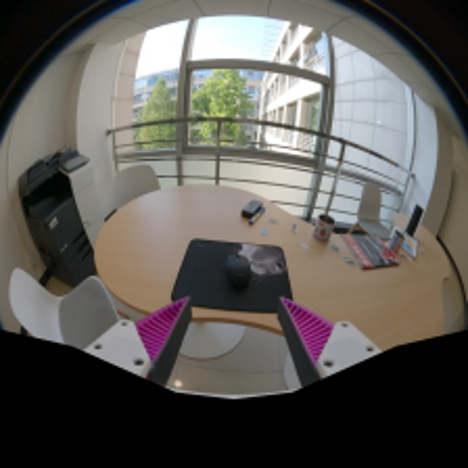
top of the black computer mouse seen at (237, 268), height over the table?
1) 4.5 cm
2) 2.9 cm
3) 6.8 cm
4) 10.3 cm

1

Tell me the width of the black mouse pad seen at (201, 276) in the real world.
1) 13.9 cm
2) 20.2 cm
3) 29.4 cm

3

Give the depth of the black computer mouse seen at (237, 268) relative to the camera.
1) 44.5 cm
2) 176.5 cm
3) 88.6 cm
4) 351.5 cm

1

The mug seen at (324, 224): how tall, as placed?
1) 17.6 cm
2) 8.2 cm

2

